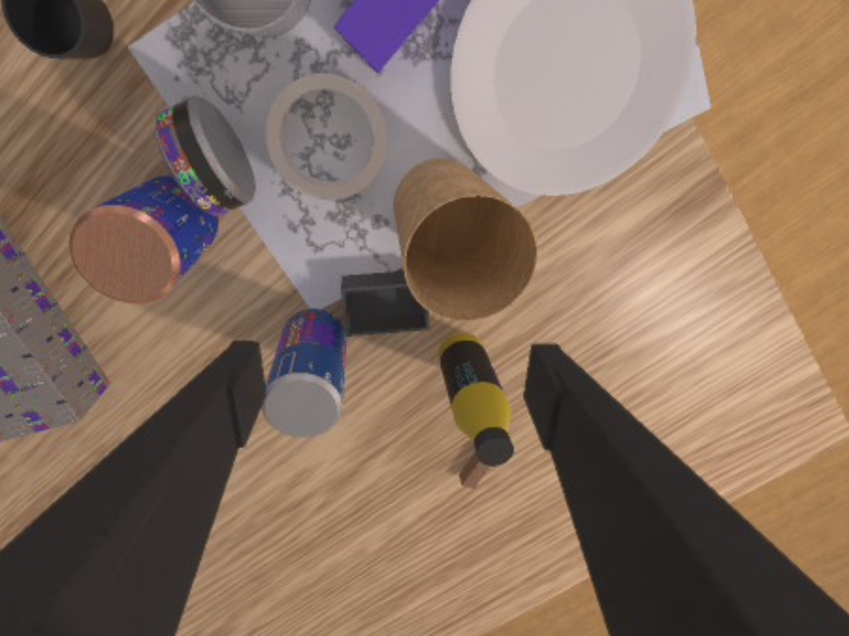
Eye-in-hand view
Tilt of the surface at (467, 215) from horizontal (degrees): 0
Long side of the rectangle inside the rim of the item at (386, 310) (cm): 7.5
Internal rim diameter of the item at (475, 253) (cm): 8.6
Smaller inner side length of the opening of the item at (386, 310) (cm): 4.5
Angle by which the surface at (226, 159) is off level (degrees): 89
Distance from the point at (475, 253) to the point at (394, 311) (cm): 11.0
